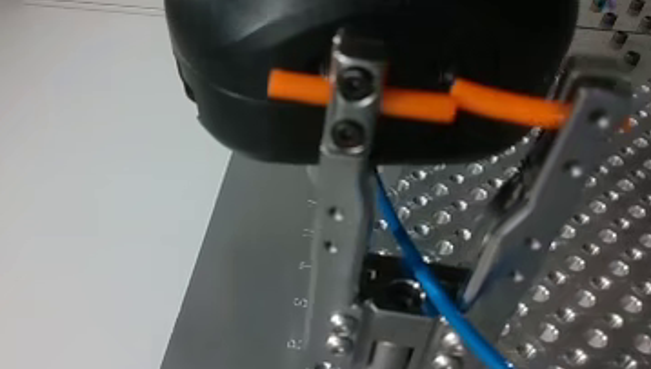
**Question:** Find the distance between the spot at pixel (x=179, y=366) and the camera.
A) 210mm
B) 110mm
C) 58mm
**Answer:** A)

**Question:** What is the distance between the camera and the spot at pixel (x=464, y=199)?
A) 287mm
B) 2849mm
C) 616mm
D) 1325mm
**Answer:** A)

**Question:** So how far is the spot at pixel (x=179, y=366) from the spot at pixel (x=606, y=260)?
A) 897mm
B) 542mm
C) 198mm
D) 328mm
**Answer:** C)

